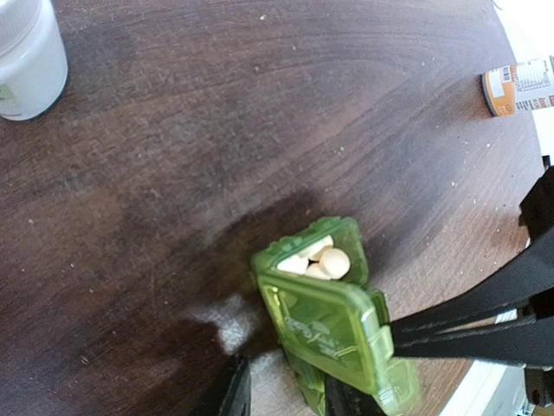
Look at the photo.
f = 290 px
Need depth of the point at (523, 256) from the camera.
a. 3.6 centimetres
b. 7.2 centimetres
b. 7.2 centimetres
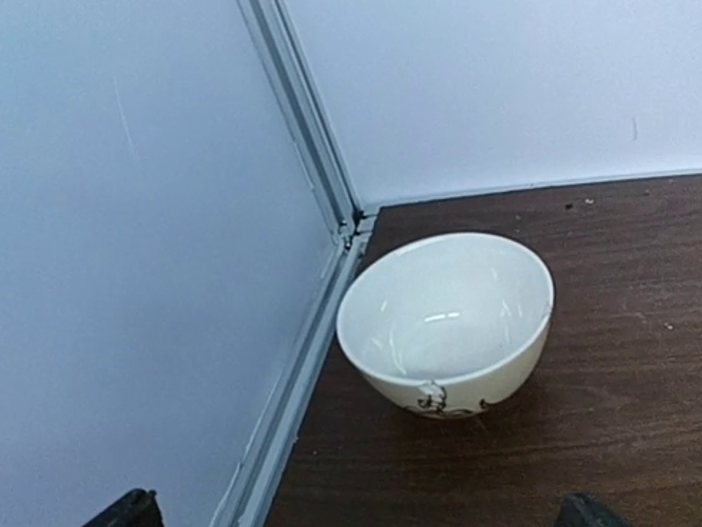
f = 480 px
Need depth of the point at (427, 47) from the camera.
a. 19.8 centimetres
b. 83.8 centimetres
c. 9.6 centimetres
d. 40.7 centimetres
d. 40.7 centimetres
